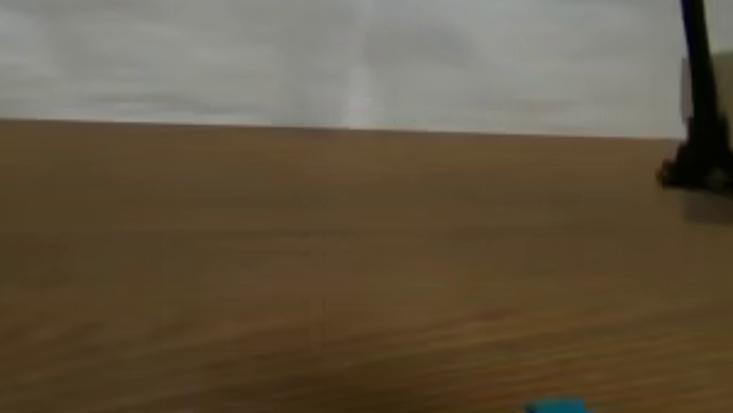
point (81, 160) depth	54.8 cm
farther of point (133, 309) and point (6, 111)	Point (6, 111)
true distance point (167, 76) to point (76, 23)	8.1 cm
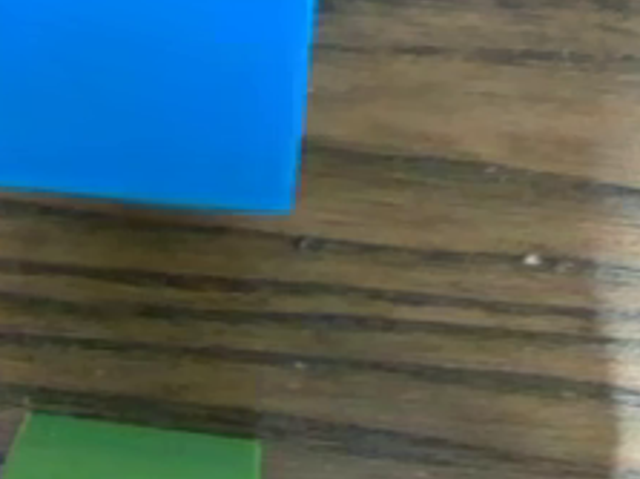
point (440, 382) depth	10.2 cm
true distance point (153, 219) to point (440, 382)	3.5 cm
